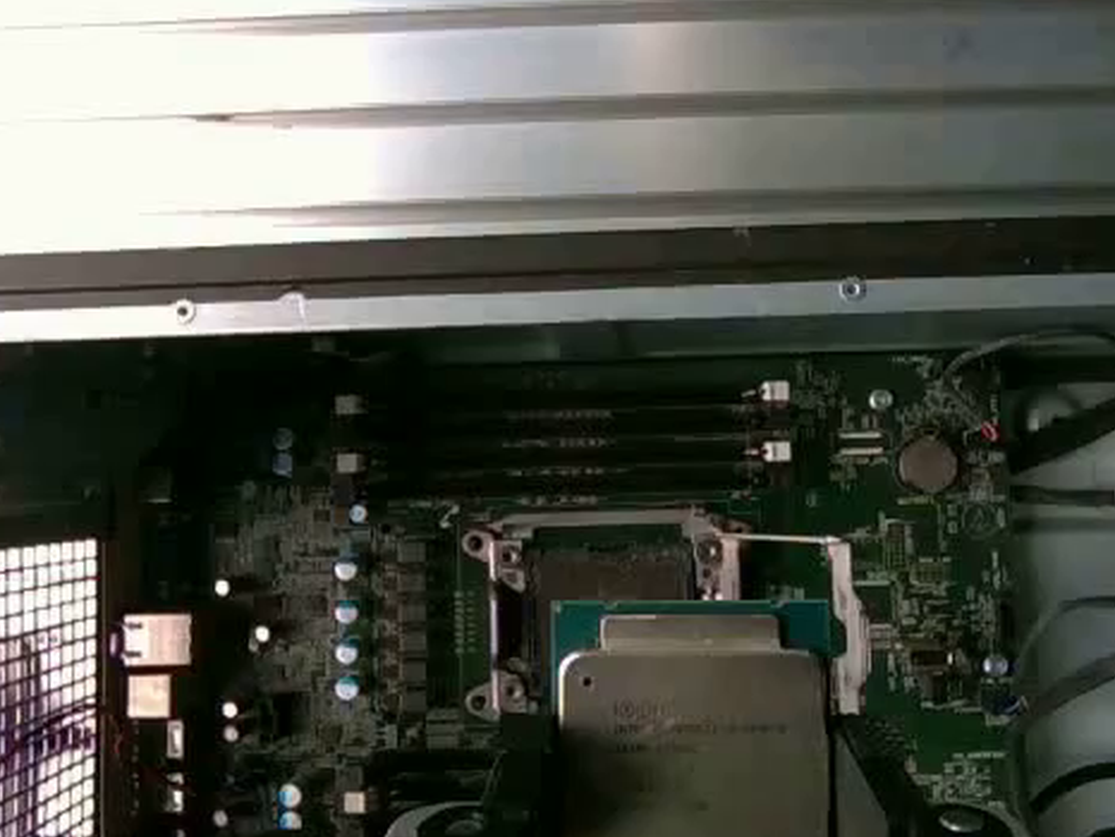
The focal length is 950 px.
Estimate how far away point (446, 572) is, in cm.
33.7
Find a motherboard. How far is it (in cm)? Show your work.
Location: (410, 527)
Edges: (226, 611), (1008, 586)
Span in pixels = √((1008 - 226)² + (611 - 586)²) = 782 px
Real span ≈ 27.8 cm
Distance from the camera = focal length · real span / span in pixels = 950 · 27.8 / 782 = 33.8 cm
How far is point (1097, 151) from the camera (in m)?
0.357
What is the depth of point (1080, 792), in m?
0.333
